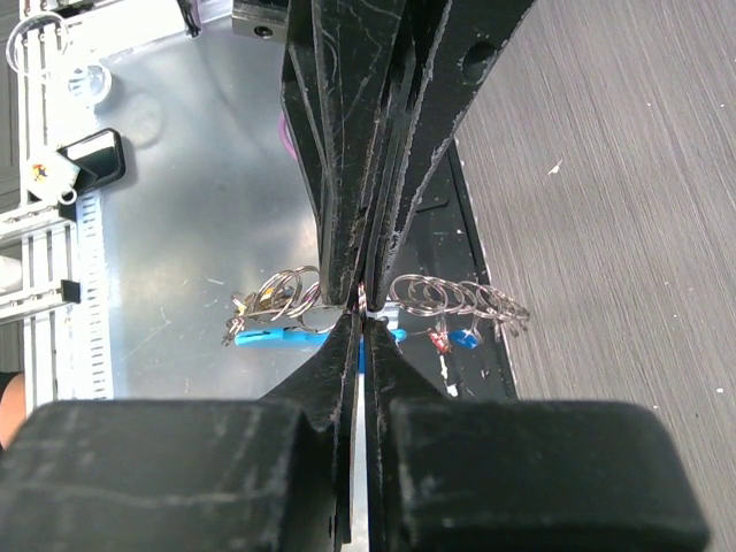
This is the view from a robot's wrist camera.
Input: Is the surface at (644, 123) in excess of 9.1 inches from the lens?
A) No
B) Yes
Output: B) Yes
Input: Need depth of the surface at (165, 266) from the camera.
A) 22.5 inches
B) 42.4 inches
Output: A) 22.5 inches
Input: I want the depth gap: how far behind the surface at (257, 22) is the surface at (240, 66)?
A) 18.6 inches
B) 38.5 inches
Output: A) 18.6 inches
